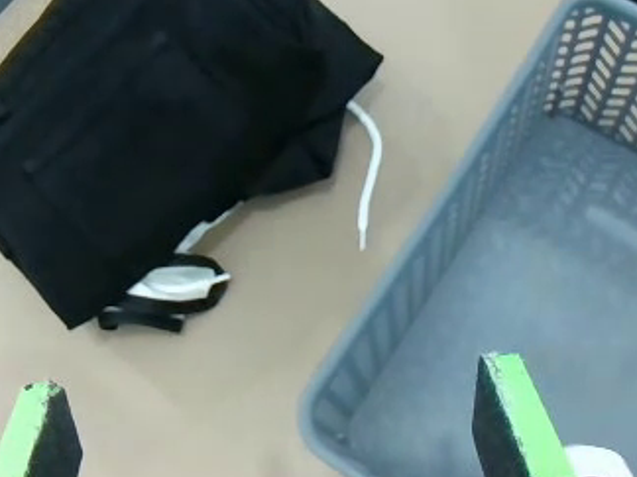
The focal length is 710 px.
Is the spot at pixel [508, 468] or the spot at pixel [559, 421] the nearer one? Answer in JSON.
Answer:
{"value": "spot at pixel [508, 468]"}
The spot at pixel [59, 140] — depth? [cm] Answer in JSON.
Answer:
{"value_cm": 43.2}
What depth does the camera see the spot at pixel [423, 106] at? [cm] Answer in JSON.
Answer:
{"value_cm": 50.7}
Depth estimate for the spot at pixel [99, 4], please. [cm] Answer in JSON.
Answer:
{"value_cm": 45.8}
